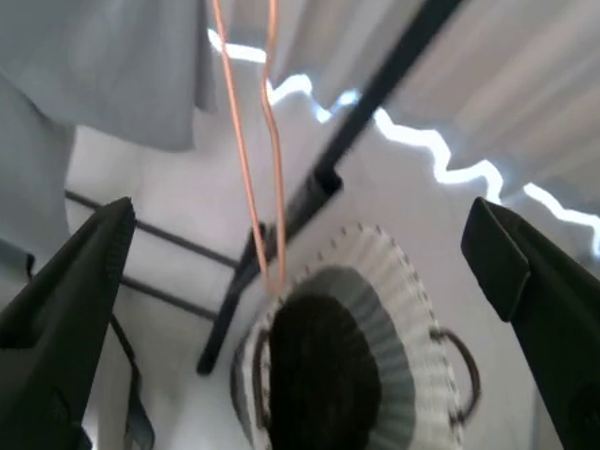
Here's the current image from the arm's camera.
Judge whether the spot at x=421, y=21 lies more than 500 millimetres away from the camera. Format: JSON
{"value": false}
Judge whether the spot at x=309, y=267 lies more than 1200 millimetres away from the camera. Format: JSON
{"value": false}
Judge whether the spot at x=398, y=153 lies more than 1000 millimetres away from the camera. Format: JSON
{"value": true}
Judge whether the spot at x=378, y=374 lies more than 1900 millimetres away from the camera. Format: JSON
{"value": false}
